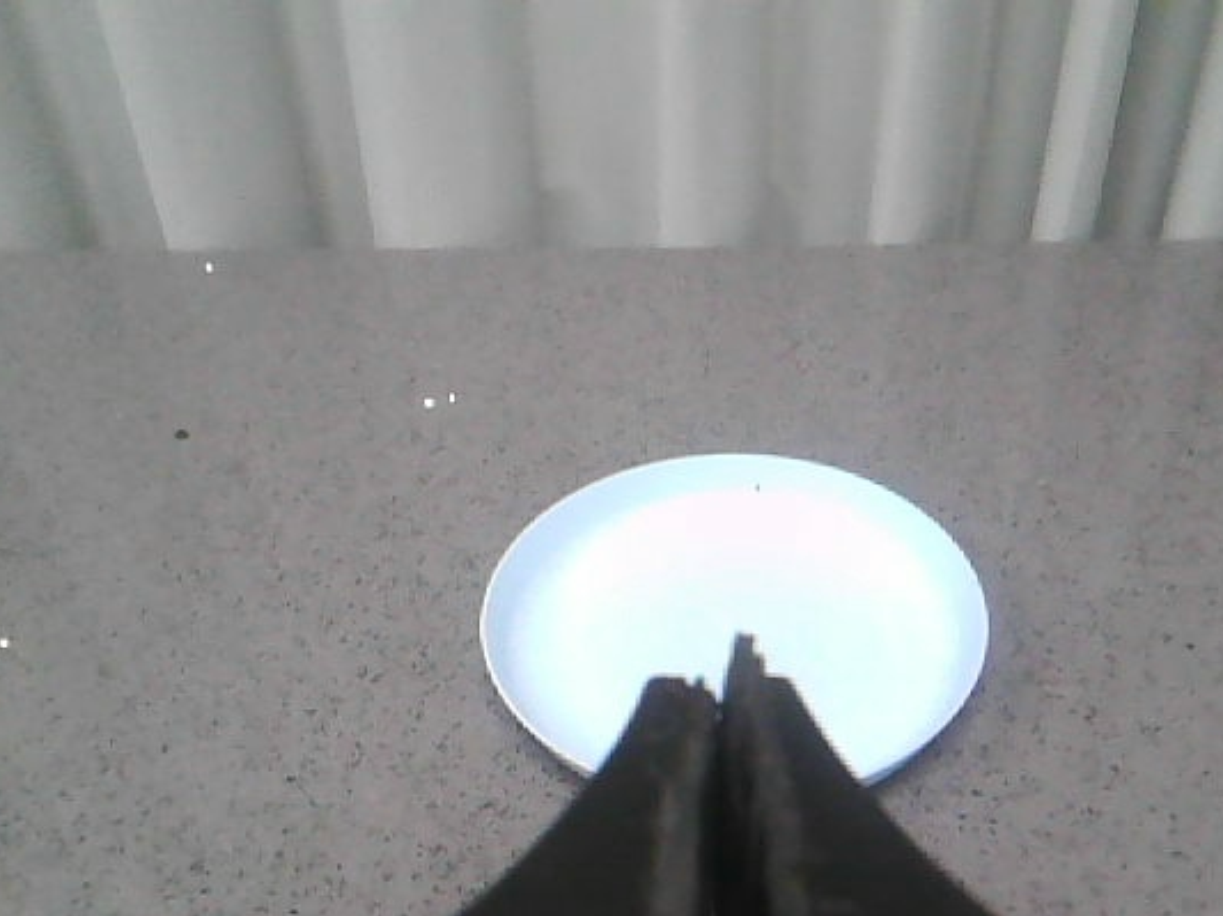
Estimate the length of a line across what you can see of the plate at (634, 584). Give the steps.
Physical span: about 18.4 cm
Opposite edges: (483, 607), (988, 624)
Span in the image = sqrt((988 - 483)^2 + (624 - 607)^2) = 505 px
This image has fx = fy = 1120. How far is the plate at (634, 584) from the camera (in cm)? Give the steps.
Distance from the camera = focal length * physical span / span in the image = 1120 * 18.4 / 505 = 40.8 cm
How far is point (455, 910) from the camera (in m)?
0.335
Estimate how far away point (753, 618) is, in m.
0.435
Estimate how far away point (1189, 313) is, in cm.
63.2
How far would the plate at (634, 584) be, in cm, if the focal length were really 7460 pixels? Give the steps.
Distance from the camera = focal length * physical span / span in the image = 7460 * 18.4 / 505 = 271.8 cm
